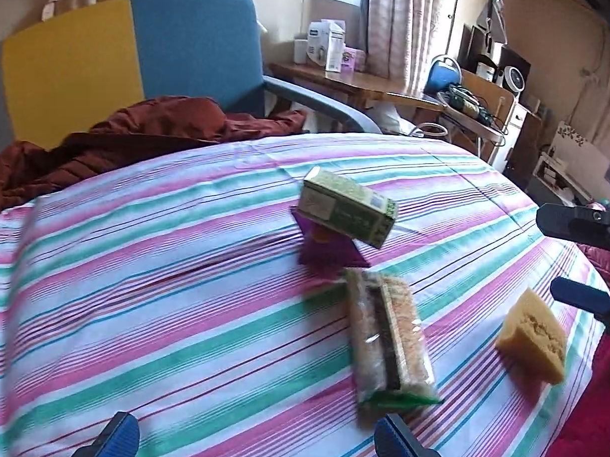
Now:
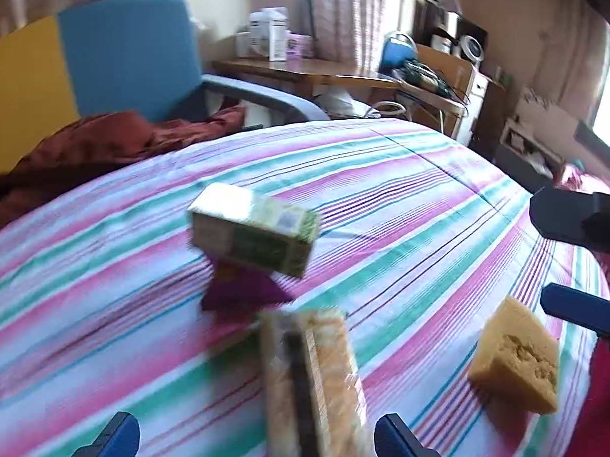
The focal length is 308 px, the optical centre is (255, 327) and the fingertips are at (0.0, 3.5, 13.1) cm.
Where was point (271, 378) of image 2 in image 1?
[359, 315]
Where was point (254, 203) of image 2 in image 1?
[351, 186]
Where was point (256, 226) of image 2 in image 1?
[356, 201]
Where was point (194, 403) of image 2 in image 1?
[294, 330]
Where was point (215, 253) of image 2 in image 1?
[317, 219]
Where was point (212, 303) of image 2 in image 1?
[308, 258]
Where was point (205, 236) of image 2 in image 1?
[313, 204]
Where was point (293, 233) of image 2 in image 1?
[382, 211]
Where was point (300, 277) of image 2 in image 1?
[378, 248]
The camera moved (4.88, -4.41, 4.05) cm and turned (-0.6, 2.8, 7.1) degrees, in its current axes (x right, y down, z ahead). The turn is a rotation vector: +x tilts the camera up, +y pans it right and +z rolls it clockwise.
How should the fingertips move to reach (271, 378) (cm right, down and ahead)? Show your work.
Match in image 1: (359, 315)
Lens distortion: small
Corrected for the turn = (359, 315) rotated by (0.6, -2.8, -7.1) degrees = (340, 300)
Parallax in y = 300 - 378 = -78 px
Pixels from centre = 300 - 327 = -27 px
Depth = (focal length * move down - pixels from centre * move ahead) / parallax = (308 * (-4.41) - (-27) * 4.05) / (-78) = (-1358.28 - (-109.35)) / (-78) = -1248.93 / (-78) = 16.0 cm
Right of the camera = (x - centre x) * depth / focal length = (271 - 255) * 16.0 / 308 = 0.8 cm
Down from the camera = (y - centre y) * depth / focal length = (378 - 327) * 16.0 / 308 = 2.6 cm
Offset = (right, down, depth) - fingertips = (0.8, 2.6, 16.0) - (0.0, 3.5, 13.1) = (0.8, -0.9, 2.9) cm
Is that point where the fingertips would close? no
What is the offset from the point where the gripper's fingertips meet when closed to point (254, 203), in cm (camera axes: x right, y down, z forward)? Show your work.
Match in image 1: (351, 186)
Lens distortion: too large to triangulate
Depth ≈ 16.3 cm
Right of the camera ≈ -0.1 cm
Down from the camera ≈ -7.0 cm
Offset = (right, down, depth) - fingertips = (-0.1, -7.0, 16.3) - (0.0, 3.5, 13.1) = (-0.1, -10.5, 3.2) cm
Is that point where the fingertips would close? no
